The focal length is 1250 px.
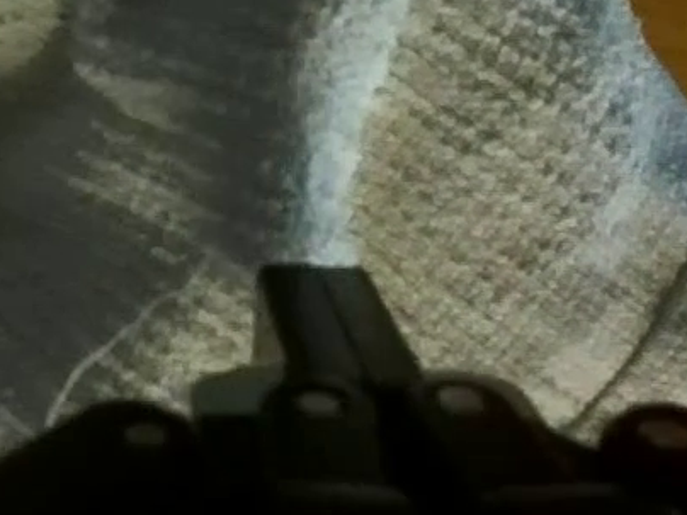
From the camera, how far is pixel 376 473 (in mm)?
119

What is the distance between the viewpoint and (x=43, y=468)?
0.370 ft

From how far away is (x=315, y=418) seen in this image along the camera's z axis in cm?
12.7

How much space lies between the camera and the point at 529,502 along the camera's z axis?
0.110 metres

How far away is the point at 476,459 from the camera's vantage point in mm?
124

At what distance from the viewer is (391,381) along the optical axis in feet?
0.464
